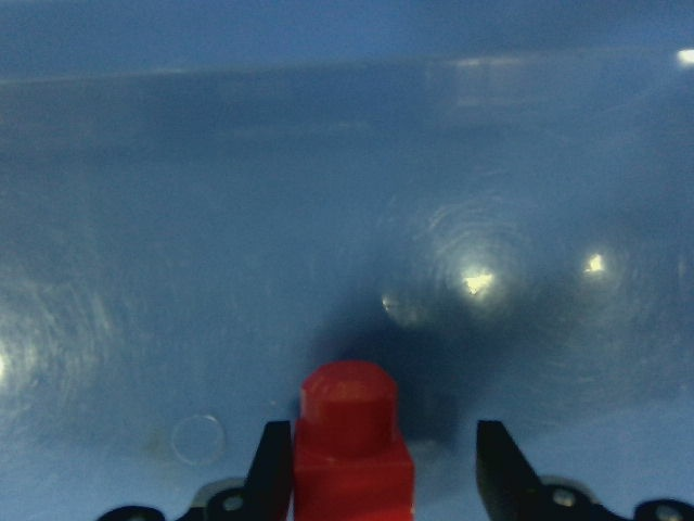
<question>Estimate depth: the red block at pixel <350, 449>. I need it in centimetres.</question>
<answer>13.2 centimetres</answer>
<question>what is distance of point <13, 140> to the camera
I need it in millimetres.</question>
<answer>140 millimetres</answer>
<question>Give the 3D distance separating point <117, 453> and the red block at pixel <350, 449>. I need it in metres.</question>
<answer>0.076 metres</answer>
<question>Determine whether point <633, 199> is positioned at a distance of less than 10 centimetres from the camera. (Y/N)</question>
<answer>N</answer>
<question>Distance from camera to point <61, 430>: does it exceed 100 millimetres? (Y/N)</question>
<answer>Y</answer>
